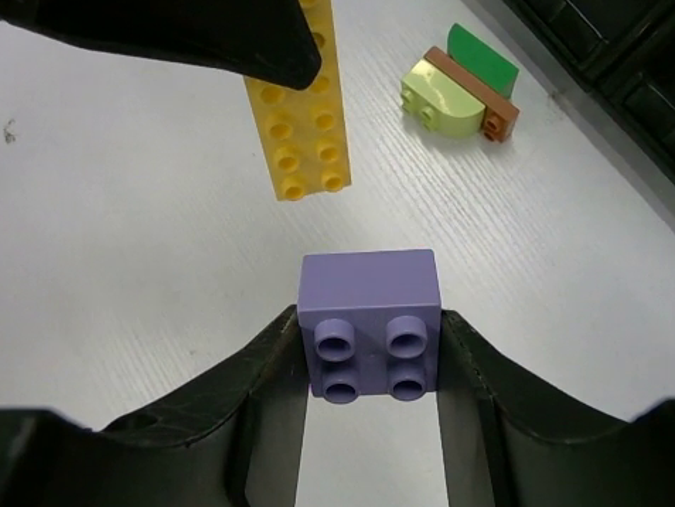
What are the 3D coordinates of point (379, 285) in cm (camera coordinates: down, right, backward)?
(0.7, 1.0, -12.9)

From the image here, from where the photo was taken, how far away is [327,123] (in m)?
0.194

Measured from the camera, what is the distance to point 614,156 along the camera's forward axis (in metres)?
0.317

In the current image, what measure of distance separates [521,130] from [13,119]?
0.334 meters

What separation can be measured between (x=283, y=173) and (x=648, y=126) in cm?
20.5

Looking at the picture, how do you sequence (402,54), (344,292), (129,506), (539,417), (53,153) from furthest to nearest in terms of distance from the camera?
(53,153)
(402,54)
(344,292)
(539,417)
(129,506)

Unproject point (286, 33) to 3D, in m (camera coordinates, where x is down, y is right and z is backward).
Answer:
(-0.062, -0.014, -0.157)

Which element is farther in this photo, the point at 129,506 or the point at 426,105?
the point at 426,105

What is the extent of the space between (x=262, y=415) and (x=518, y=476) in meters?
0.042

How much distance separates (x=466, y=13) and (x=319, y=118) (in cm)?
21.0

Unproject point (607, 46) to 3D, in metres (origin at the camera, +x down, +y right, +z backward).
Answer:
(-0.110, 0.144, -0.284)

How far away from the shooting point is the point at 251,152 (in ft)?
1.156

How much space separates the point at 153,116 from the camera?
1.207 ft

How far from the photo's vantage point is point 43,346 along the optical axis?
348 mm

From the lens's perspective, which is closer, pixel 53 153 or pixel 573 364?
pixel 573 364

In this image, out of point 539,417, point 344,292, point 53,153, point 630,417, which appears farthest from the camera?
point 53,153

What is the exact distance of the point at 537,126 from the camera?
328mm

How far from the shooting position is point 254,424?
83mm

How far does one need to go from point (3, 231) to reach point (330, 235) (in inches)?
8.37

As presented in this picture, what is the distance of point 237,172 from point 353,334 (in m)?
0.244

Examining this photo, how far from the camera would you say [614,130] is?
32.0 centimetres

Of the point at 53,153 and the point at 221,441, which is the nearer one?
the point at 221,441

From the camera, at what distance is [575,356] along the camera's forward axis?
300 millimetres
